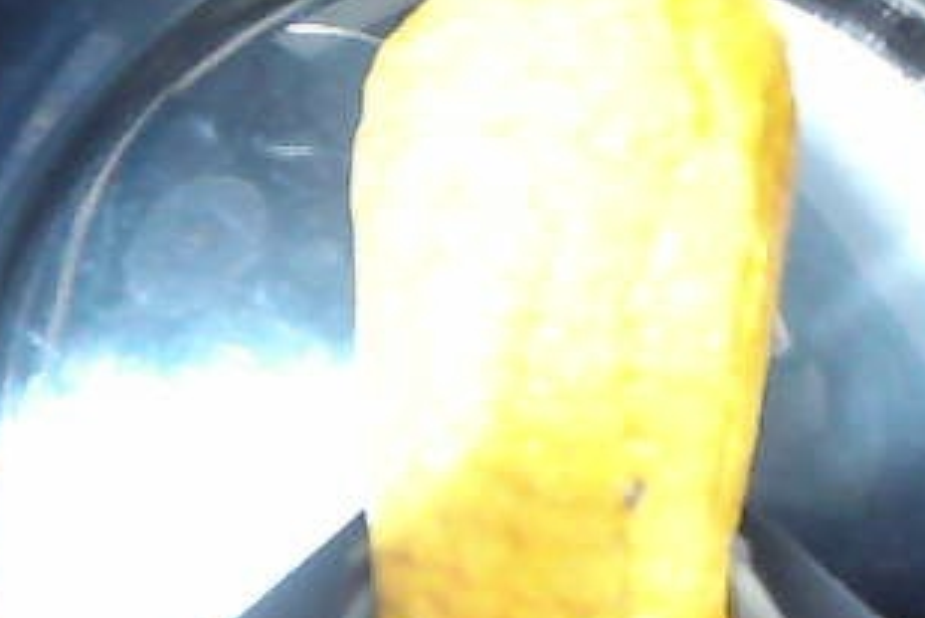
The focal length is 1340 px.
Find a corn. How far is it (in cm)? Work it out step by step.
Position in the image: (574, 431)
Opposite edges: (368, 459), (750, 459)
Apparent size = 750 - 368 = 382 px
Real size ≈ 3.2 cm
Depth = focal length · real size / apparent size = 1340 · 3.2 / 382 = 11.2 cm
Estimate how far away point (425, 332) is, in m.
0.108
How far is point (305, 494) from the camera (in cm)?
17.4
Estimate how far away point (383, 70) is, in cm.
11.5
